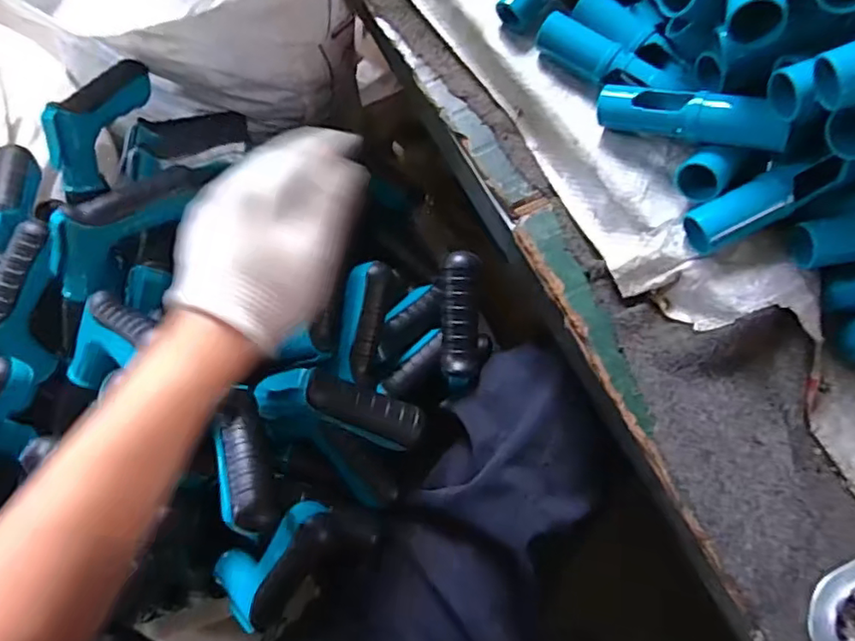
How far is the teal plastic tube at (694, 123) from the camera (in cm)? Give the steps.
Edges: (596, 107), (792, 127)
Real size: about 12.8 cm
Apparent size = sqrt((792 - 596)^2 + (127 - 107)^2) = 197 px
Focal length: about 610 px
Distance from the camera = focal length * real size / apparent size = 610 * 12.8 / 197 = 39.6 cm
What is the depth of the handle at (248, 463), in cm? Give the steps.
Edges: (235, 388), (251, 540)
Real size: about 11.1 cm
Apparent size = sqrt((251 - 235)^2 + (540 - 388)^2) = 153 px
Distance from the camera = focal length * real size / apparent size = 610 * 11.1 / 153 = 44.3 cm
